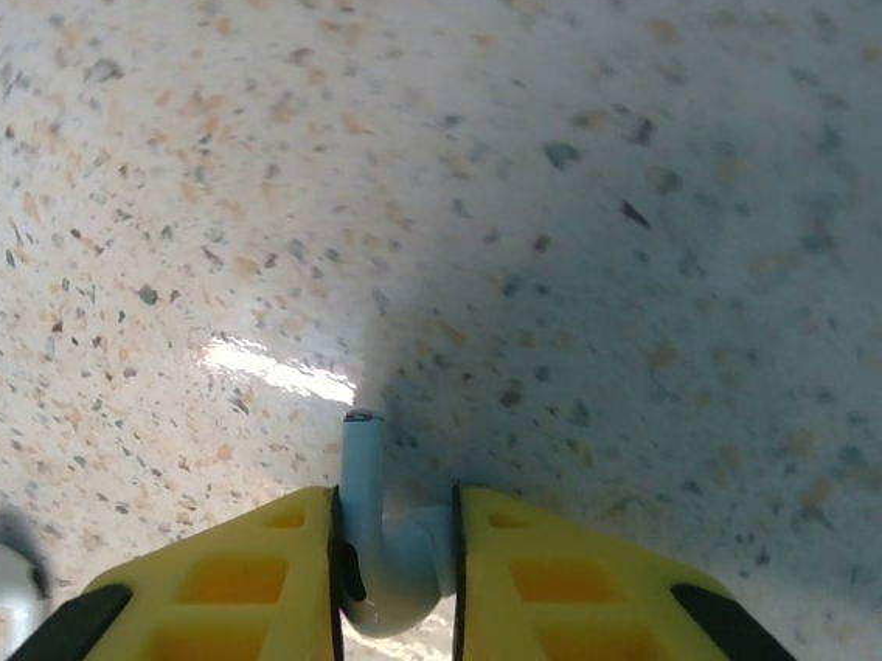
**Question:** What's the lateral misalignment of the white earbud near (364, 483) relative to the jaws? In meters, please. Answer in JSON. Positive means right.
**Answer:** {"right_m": -0.005}

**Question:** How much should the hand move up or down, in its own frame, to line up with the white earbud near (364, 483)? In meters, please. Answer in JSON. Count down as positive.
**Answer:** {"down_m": -0.012}

